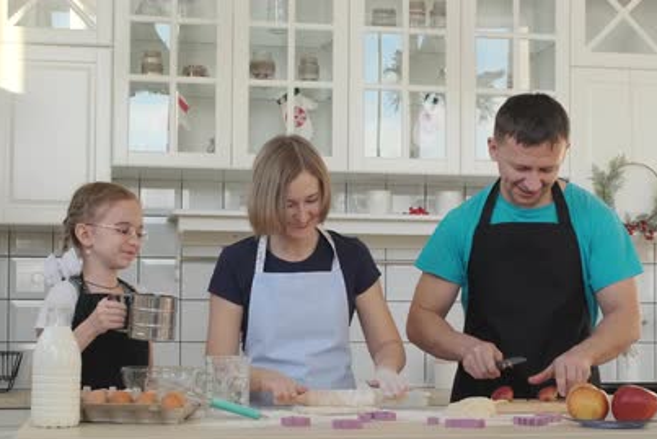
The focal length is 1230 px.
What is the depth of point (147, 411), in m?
1.862
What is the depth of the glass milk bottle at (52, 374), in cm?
180.0
